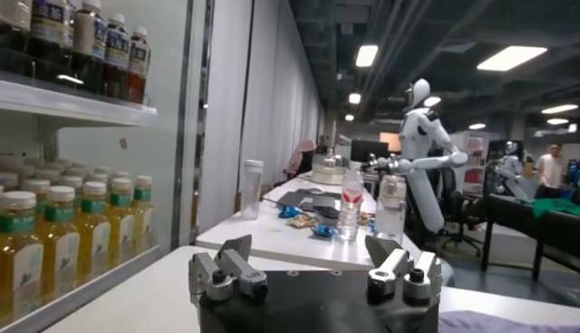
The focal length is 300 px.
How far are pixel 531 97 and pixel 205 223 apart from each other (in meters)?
7.710

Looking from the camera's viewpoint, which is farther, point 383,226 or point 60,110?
point 383,226

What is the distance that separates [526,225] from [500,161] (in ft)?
12.471

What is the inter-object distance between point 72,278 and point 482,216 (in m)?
3.421

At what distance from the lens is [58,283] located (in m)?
0.524

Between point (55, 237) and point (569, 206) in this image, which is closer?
point (55, 237)

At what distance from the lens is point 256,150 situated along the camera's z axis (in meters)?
3.874

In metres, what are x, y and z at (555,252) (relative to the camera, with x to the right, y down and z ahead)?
(2.293, 0.698, 2.565)

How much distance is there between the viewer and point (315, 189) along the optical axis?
5.902 feet

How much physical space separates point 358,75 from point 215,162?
5958 mm

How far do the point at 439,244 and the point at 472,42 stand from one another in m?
4.266

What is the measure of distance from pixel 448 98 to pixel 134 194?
26.839ft

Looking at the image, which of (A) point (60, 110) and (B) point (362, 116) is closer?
(A) point (60, 110)

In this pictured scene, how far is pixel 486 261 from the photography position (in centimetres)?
298.3

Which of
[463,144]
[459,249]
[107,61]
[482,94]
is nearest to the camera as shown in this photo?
[107,61]

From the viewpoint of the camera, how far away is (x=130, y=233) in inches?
28.03

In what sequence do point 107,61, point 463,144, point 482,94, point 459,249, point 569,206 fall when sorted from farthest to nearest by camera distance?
point 482,94 → point 463,144 → point 459,249 → point 569,206 → point 107,61

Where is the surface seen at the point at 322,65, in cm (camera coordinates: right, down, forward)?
(80.6, -268.2, 756.7)

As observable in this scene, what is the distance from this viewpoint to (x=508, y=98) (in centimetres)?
688.9

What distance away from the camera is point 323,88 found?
8005 millimetres

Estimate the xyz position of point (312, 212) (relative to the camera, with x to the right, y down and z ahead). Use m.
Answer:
(0.088, 0.164, 1.207)

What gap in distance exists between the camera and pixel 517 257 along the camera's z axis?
3385 mm

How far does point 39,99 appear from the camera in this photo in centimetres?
43.9
